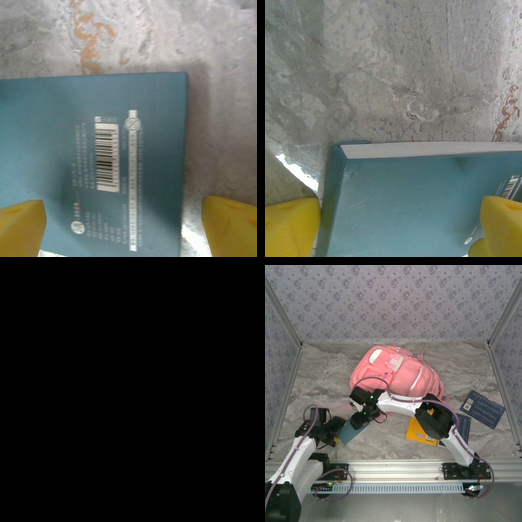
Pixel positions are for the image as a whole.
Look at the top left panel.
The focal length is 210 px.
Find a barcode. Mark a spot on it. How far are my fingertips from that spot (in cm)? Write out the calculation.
Where the fingertips would meet: pixel (123, 208), depth ≈ 9.3 cm
Barcode: pixel (107, 155), depth ≈ 8.9 cm
Ahead = object depth - fingertip depth = 8.9 - 9.3 = -0.4 cm
Right of the fingertips ≈ -0.7 cm
Down from the fingertips ≈ -2.4 cm
Distance = sqrt(ahead^2 + right^2 + down^2) = sqrt((-0.4)^2 + (-0.7)^2 + (-2.4)^2) = 2.5 cm
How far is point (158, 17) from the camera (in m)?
0.086
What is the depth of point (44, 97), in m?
0.093
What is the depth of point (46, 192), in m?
0.104
